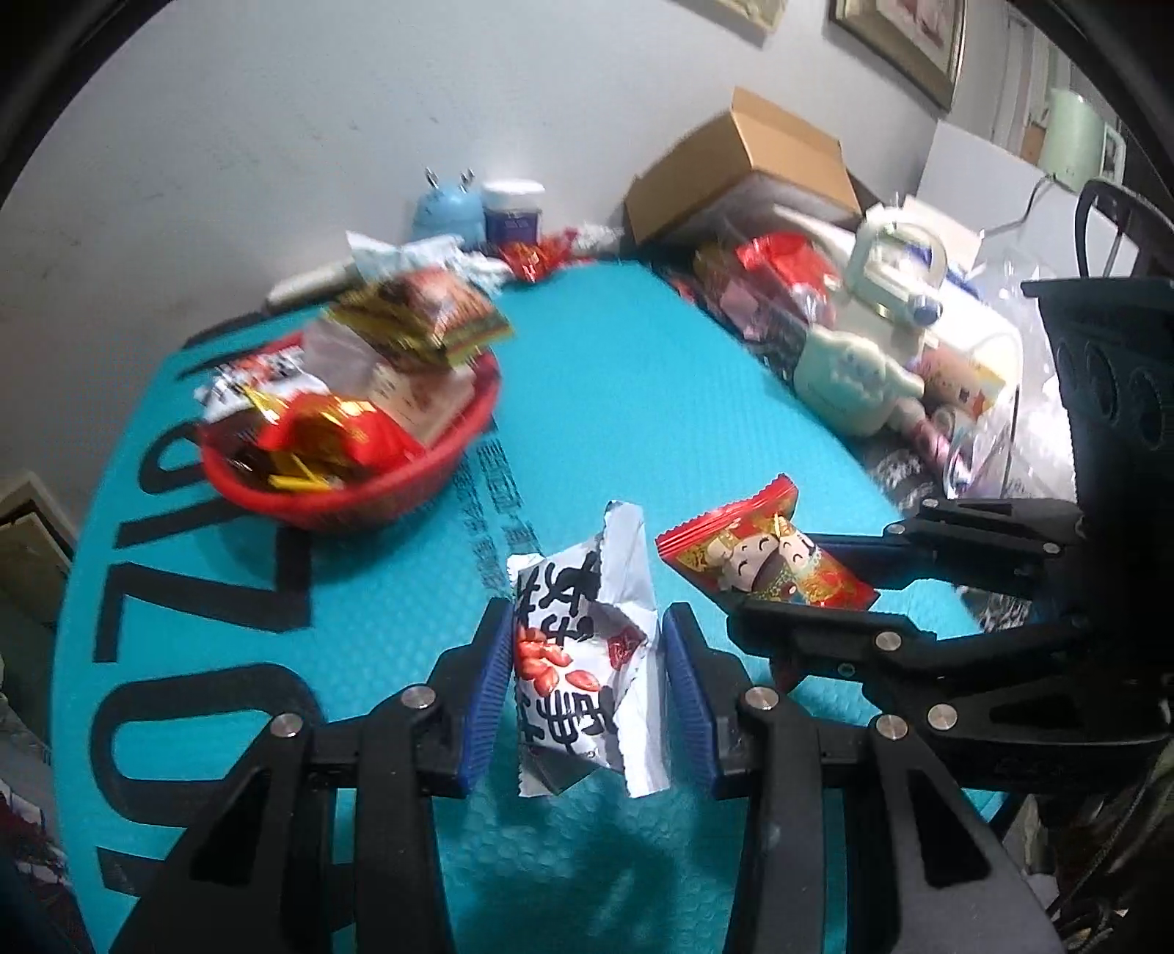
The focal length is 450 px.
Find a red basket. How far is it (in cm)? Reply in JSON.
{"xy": [367, 499], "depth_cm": 17.4}
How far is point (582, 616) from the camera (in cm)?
11.0
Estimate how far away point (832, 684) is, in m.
0.19
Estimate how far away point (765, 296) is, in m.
0.41
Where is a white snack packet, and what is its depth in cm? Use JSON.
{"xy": [583, 653], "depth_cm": 10.5}
